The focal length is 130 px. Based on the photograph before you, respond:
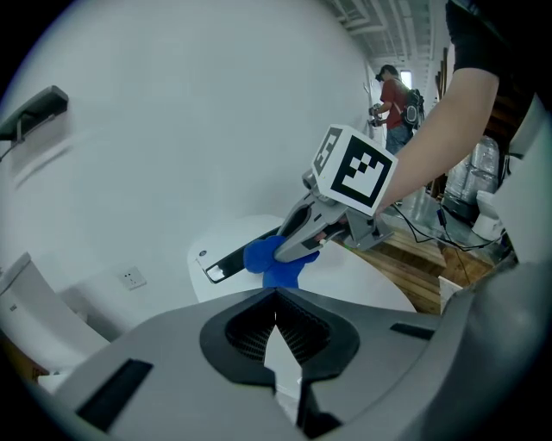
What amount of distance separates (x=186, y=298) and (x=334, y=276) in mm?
608

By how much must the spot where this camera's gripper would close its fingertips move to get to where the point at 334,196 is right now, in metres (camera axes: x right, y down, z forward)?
(0.046, -0.075, 0.003)

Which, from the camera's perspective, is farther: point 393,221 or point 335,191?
point 393,221

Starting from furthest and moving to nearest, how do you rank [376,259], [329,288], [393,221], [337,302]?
1. [393,221]
2. [376,259]
3. [329,288]
4. [337,302]

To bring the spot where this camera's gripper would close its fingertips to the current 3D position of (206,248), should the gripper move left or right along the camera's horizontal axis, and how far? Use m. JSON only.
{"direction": "left", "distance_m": 0.200}

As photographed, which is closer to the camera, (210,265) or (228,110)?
(210,265)

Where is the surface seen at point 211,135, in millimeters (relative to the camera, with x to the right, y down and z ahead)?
(-216, -289, 371)

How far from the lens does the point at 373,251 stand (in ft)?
2.846

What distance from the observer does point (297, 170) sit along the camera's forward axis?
69.1cm

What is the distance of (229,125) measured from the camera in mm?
395

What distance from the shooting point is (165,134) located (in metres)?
0.278

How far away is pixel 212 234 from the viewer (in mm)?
411

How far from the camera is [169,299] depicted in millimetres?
413

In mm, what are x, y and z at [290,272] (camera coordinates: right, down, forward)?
(24, 87, 208)

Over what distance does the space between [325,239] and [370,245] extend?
0.261ft

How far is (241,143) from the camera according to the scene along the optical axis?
448 millimetres

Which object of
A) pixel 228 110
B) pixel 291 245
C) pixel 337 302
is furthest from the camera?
pixel 228 110

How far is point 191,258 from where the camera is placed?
0.309m

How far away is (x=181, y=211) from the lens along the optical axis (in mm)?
384

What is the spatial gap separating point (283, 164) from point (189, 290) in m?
0.730

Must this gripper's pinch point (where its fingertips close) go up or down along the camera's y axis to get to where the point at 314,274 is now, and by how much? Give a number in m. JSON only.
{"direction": "down", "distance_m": 0.081}

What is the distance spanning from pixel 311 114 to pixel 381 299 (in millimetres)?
911

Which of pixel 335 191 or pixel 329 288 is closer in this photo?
pixel 335 191

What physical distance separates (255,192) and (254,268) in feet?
1.348

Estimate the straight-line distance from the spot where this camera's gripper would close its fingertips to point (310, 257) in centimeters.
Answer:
10.7

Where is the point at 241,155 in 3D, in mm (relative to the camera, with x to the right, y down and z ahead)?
(-130, -253, 465)

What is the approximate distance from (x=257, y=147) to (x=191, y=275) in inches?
19.90
